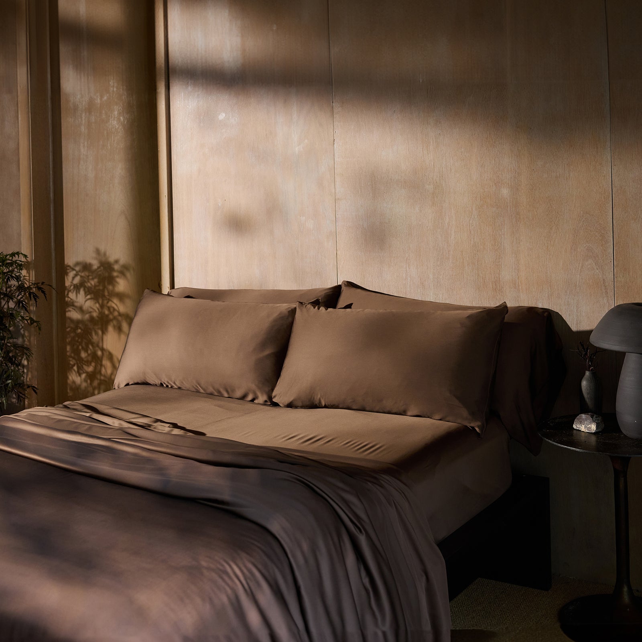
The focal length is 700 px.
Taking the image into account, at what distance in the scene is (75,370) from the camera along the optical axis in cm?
383

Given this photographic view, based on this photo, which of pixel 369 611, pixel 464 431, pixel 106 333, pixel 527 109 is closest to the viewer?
pixel 369 611

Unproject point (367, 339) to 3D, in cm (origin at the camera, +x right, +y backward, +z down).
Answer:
(18, -264, 7)

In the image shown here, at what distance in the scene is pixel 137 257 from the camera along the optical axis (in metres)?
4.03

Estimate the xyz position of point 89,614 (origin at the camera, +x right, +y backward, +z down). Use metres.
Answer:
(-0.43, -1.28, 0.54)

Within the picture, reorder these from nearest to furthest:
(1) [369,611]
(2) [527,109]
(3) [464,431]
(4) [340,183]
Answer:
1. (1) [369,611]
2. (3) [464,431]
3. (2) [527,109]
4. (4) [340,183]

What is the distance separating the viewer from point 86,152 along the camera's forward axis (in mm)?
3814

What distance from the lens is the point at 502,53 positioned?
2844 millimetres

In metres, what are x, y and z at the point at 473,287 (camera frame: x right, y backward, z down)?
(0.65, -2.96, -0.14)

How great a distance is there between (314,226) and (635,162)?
1462mm

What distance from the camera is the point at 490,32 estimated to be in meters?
2.87

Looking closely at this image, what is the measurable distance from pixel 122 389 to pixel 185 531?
1.69 metres

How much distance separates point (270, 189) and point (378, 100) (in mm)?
724

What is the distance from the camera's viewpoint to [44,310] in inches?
144

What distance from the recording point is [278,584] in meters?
1.48

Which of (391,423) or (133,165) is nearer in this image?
(391,423)

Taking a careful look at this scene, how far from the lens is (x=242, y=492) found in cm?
168

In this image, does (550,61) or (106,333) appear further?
(106,333)

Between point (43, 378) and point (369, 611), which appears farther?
point (43, 378)

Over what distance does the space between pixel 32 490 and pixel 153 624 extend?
2.30 feet

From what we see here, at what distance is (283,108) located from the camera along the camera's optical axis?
350cm

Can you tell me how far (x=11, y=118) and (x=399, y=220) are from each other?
2.06 metres

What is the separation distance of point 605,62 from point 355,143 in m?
1.12
